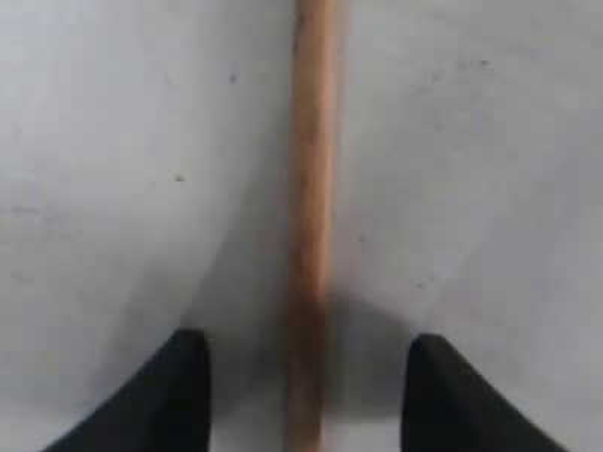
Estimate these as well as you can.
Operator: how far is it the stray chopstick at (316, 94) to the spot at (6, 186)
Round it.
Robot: 5 centimeters
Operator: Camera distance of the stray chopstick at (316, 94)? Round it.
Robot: 10 centimeters
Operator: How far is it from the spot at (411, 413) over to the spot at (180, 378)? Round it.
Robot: 4 centimeters
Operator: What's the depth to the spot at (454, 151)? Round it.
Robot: 11 centimeters
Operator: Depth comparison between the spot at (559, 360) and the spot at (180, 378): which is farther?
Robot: the spot at (559, 360)
